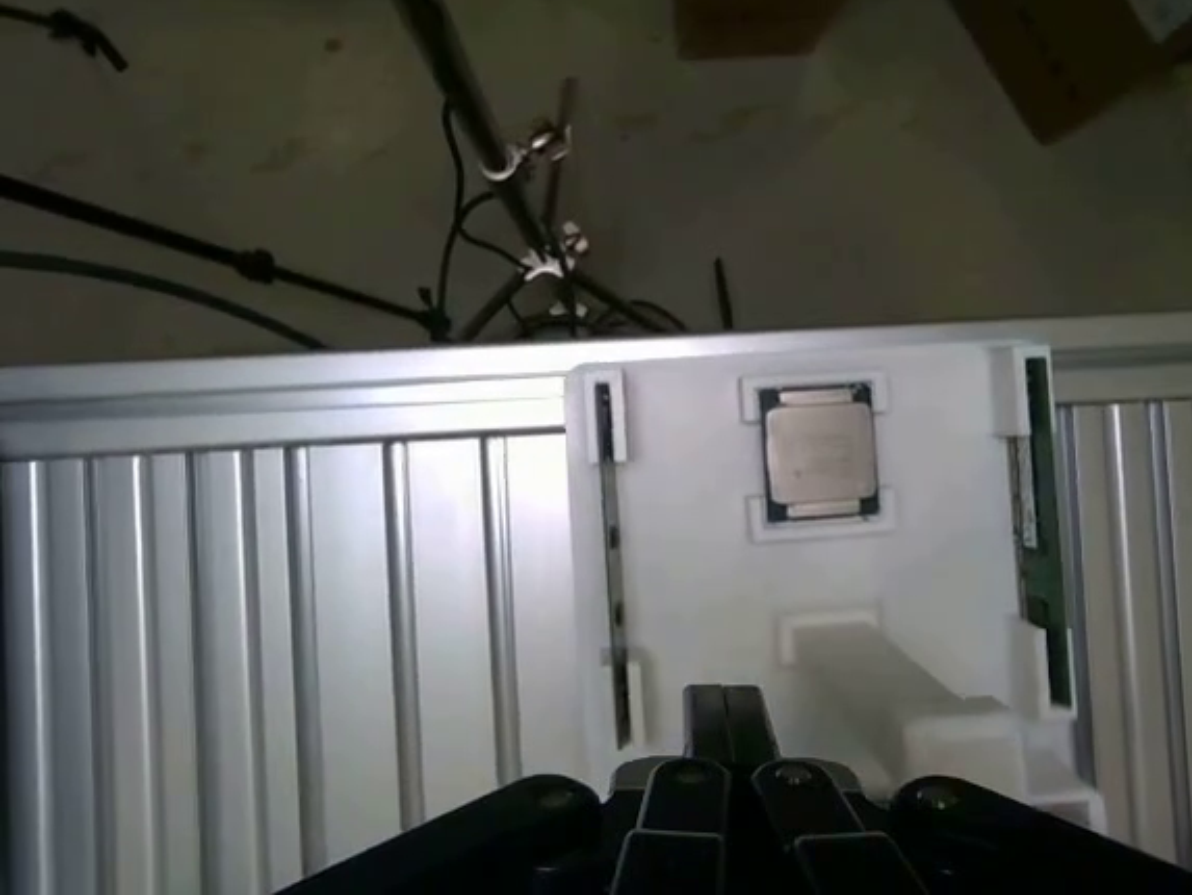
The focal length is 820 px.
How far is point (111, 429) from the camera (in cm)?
32.7
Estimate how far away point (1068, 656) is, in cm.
30.6
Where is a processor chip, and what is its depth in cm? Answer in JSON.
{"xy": [820, 456], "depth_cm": 32.0}
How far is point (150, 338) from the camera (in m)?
1.15
